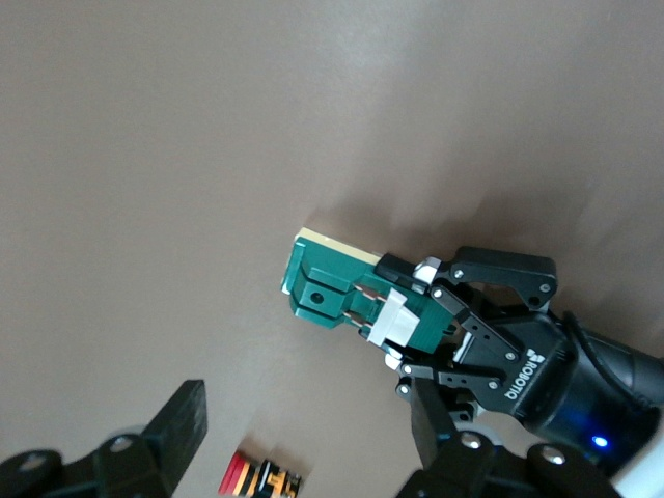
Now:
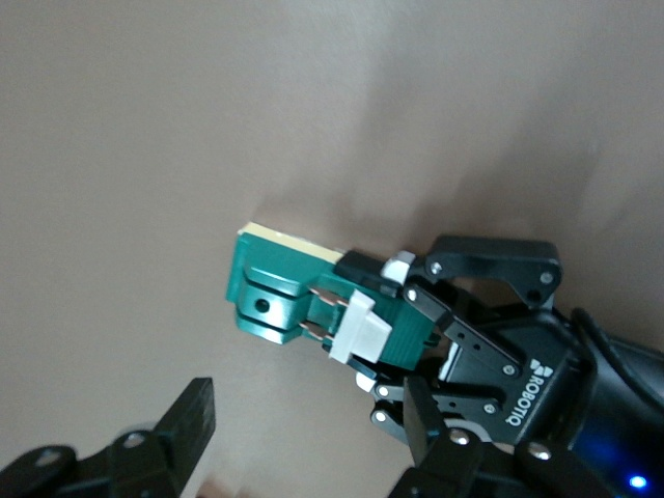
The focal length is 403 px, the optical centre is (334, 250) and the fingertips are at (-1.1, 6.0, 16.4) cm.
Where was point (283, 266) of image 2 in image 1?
[334, 266]
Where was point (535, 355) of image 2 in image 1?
[532, 345]
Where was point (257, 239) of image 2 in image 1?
[311, 243]
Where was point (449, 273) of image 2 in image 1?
[469, 278]
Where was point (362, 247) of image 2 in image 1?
[396, 251]
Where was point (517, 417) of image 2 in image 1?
[514, 392]
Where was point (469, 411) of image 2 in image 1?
[476, 386]
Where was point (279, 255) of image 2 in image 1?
[330, 258]
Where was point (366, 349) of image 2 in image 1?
[398, 335]
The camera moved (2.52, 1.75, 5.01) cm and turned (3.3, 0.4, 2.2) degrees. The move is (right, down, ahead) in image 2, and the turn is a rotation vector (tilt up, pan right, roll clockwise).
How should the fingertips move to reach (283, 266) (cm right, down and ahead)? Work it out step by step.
Match in image 1: (334, 266)
Lens distortion: small
With the camera's turn undone = (334, 266) rotated by (-3.3, -0.4, -2.2) degrees = (332, 289)
Disparity in x = 332 - 283 = 49 px
Pixels from centre = 332 - 334 = -2 px
Depth = (focal length * move right - pixels from centre * move ahead) / disparity = (403 * 2.52 - (-2) * 5.01) / 49 = (1015.56 - (-10.02)) / 49 = 1025.58 / 49 = 20.9 cm
Right of the camera = (x - centre x) * depth / focal length = (283 - 334) * 20.9 / 403 = -2.6 cm
Down from the camera = (y - centre y) * depth / focal length = (266 - 250) * 20.9 / 403 = 0.8 cm
Offset = (right, down, depth) - fingertips = (-2.6, 0.8, 20.9) - (-1.1, 6.0, 16.4) = (-1.5, -5.2, 4.5) cm
Between the fingers? no
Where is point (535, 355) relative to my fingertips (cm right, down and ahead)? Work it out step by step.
Match in image 1: (532, 345)
Lens distortion: small
With the camera's turn undone = (532, 345) rotated by (-3.3, -0.4, -2.2) degrees = (535, 362)
Disparity in y = 362 - 355 = 7 px, too small to triangulate
Depth by eye ~ 18.5 cm
Right of the camera = (x - centre x) * depth / focal length = (535 - 334) * 18.5 / 403 = 9.2 cm
Down from the camera = (y - centre y) * depth / focal length = (355 - 250) * 18.5 / 403 = 4.8 cm
Offset = (right, down, depth) - fingertips = (9.2, 4.8, 18.5) - (-1.1, 6.0, 16.4) = (10.3, -1.2, 2.1) cm
Between the fingers? no
